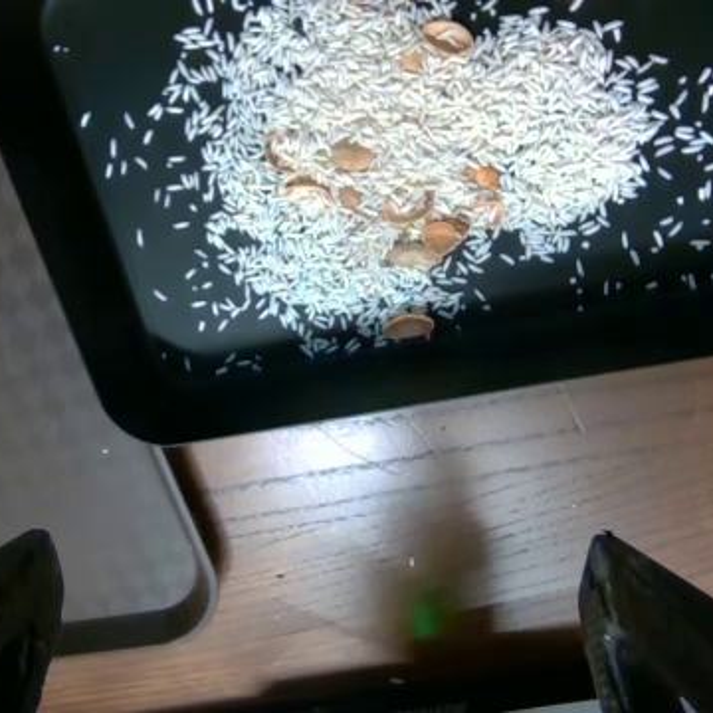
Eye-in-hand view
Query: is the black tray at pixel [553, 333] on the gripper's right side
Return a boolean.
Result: true
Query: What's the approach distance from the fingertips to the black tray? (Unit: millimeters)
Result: Measured along the approach axis, the fingertips are short of the black tray by 168 mm.
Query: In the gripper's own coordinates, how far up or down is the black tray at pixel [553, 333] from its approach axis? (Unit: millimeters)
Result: The TCP, moving up or down in the tool frame to center on the black tray at pixel [553, 333], needs to go 29 mm down.
